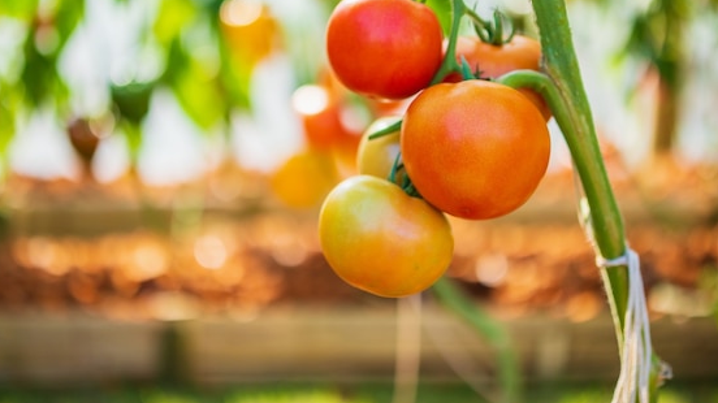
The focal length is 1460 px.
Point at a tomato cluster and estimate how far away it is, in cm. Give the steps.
Position in the image: (425, 142)
Edges: (402, 295), (433, 12)
Span in pixels = √((433 - 402)² + (295 - 12)²) = 285 px
Physical span ≈ 13.5 cm
Depth = focal length × physical span / span in pixels = 1460 × 13.5 / 285 = 69.2 cm
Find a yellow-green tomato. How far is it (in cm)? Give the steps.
Position in the image: (384, 237)
Edges: (323, 204), (445, 271)
Span in pixels = √((445 - 323)² + (271 - 204)²) = 139 px
Physical span ≈ 6.6 cm
Depth = focal length × physical span / span in pixels = 1460 × 6.6 / 139 = 69.3 cm
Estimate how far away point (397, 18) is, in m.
0.692
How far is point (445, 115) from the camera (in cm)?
65.5
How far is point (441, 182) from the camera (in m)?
0.664
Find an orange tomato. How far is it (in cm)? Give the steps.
Position in the image: (475, 147)
Edges: (402, 125), (545, 169)
Span in pixels = √((545 - 402)² + (169 - 125)²) = 150 px
Physical span ≈ 6.7 cm
Depth = focal length × physical span / span in pixels = 1460 × 6.7 / 150 = 65.2 cm
